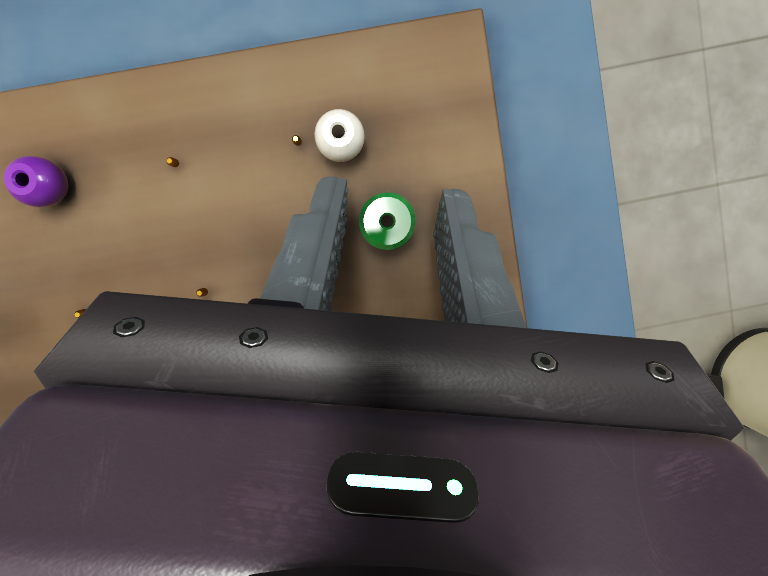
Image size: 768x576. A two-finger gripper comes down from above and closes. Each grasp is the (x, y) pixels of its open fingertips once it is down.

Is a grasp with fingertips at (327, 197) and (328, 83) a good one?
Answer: Yes

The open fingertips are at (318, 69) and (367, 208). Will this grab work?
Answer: No

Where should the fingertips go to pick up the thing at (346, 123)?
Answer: [[292, 157], [389, 125]]

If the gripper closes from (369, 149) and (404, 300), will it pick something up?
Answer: No

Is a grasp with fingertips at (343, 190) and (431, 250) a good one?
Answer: Yes

